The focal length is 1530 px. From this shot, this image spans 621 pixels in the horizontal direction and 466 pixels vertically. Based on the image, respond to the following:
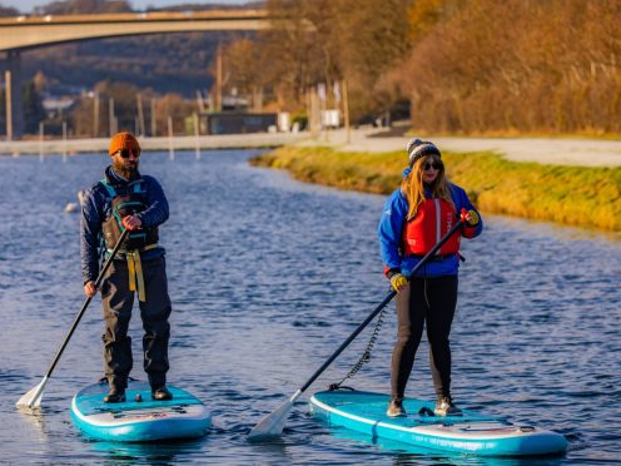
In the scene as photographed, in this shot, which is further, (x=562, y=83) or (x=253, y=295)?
(x=562, y=83)

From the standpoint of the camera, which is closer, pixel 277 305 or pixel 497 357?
pixel 497 357

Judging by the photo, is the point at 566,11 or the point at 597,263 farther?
the point at 566,11

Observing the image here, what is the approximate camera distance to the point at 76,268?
31340 mm

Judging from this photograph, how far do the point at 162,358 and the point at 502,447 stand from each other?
345 centimetres

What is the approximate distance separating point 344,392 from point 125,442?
2393 millimetres

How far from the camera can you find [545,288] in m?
25.5

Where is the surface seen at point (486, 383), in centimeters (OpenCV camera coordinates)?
(189, 162, 1645)

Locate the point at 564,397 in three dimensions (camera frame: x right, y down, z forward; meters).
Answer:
(2.58, 1.68, 15.57)

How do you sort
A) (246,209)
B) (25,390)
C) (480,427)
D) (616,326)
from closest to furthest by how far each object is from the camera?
(480,427)
(25,390)
(616,326)
(246,209)

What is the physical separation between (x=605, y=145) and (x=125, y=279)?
38462 millimetres

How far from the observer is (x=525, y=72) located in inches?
3096

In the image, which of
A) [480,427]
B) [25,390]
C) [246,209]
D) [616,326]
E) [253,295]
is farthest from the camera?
[246,209]

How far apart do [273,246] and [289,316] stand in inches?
541

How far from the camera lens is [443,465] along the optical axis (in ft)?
41.2

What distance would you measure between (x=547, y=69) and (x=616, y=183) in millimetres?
33737

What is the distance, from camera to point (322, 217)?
46.0 meters

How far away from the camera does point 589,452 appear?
13.0 metres

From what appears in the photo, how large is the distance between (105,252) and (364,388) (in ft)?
12.0

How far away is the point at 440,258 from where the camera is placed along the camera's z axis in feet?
42.4

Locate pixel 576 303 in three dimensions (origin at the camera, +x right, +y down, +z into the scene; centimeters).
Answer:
(406, 108, 2333)

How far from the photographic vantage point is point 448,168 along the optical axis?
55410mm

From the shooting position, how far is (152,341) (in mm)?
14139
